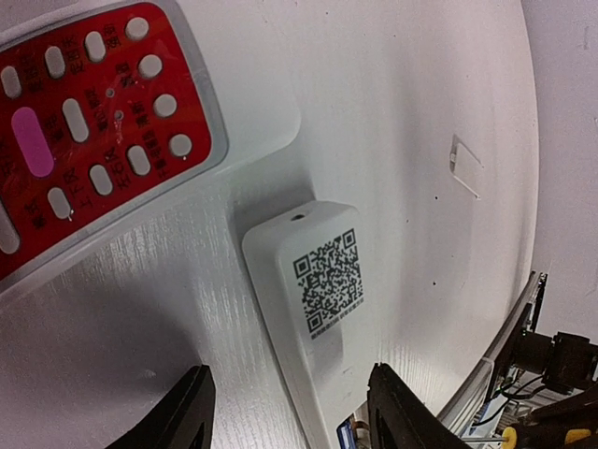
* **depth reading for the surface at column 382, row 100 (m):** 0.134
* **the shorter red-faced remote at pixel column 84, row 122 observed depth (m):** 0.052
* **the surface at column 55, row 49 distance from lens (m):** 0.045
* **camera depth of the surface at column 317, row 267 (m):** 0.091
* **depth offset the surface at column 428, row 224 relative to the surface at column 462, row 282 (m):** -0.052
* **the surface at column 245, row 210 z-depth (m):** 0.098
